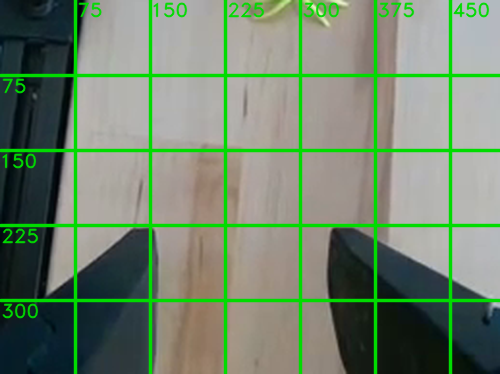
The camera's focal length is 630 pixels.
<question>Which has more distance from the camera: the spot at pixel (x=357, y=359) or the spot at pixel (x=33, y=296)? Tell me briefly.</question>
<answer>It would be the spot at pixel (x=33, y=296).</answer>
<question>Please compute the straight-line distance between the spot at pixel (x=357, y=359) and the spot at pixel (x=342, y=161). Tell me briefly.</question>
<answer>They're about 97mm apart.</answer>
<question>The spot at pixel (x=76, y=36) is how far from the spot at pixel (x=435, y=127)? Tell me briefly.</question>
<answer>About 111mm.</answer>
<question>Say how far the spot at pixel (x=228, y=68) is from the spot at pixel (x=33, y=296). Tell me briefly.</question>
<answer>About 86mm, straight-line.</answer>
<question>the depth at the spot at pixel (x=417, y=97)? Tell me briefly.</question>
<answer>Roughly 191mm.</answer>
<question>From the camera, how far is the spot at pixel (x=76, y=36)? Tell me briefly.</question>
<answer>Its depth is about 183mm.</answer>
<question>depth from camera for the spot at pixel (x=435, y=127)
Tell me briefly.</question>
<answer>Looks like 190mm.</answer>
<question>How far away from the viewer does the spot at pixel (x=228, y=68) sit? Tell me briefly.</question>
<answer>I'd say 186mm.</answer>
